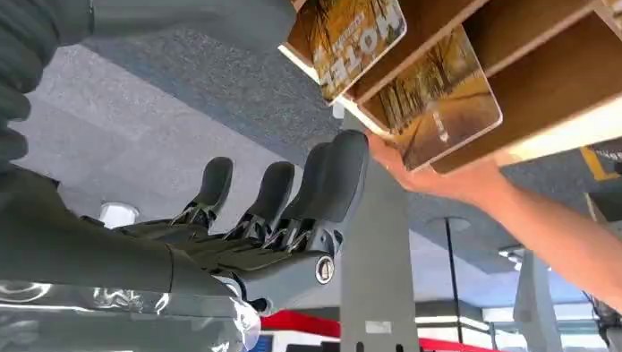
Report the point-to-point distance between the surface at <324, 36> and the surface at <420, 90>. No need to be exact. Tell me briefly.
Just about 0.05 metres.
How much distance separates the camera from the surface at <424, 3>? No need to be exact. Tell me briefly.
The camera is 0.17 metres from the surface at <424, 3>.
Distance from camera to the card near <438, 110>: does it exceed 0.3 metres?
no
